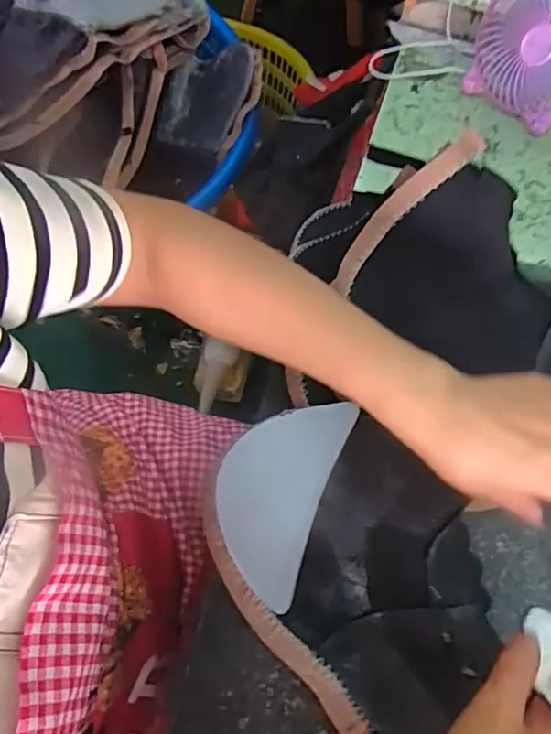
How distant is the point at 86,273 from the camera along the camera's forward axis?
0.958ft

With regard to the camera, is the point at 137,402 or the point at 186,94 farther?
the point at 186,94

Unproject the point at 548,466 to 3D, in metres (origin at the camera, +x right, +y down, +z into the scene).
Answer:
(0.148, 0.054, 0.294)

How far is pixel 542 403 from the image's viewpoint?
307mm

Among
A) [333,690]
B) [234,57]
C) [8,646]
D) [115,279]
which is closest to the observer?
[8,646]

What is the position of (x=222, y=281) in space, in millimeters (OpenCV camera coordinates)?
(-31, -51, 323)

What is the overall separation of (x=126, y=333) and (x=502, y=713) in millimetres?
1100

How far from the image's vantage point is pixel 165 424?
54.6cm

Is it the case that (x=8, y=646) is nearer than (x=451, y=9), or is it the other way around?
(x=8, y=646)

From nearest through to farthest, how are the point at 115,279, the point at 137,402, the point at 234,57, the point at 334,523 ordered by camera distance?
1. the point at 115,279
2. the point at 334,523
3. the point at 137,402
4. the point at 234,57

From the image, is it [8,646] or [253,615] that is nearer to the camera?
[8,646]

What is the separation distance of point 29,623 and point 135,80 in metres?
0.641

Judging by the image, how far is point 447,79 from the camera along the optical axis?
0.601 metres

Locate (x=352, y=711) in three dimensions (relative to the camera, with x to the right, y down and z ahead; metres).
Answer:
(0.050, 0.222, 0.350)

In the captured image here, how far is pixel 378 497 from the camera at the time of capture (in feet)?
1.226

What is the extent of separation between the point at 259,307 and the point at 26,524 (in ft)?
0.550

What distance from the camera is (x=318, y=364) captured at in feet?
1.063

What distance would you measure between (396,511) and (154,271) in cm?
22.5

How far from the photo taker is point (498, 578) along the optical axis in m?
0.397

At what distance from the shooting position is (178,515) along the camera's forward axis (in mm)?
499

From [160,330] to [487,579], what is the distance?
3.204ft

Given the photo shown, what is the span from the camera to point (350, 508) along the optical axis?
38.1 centimetres

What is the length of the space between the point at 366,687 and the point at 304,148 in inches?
22.73
